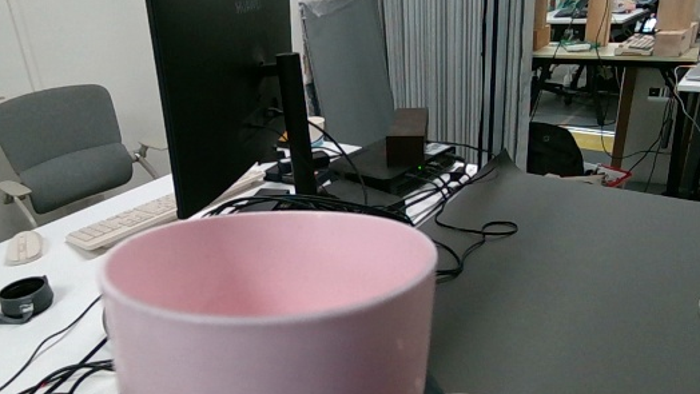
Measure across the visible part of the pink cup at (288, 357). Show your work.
Real size ≈ 5.9 cm
Edge pixels: (115, 357), (426, 357)
Size in pixels = 426 - 115 = 311 px
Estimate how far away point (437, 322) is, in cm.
69.7
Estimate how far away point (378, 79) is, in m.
2.574
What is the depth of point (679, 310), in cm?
67.5
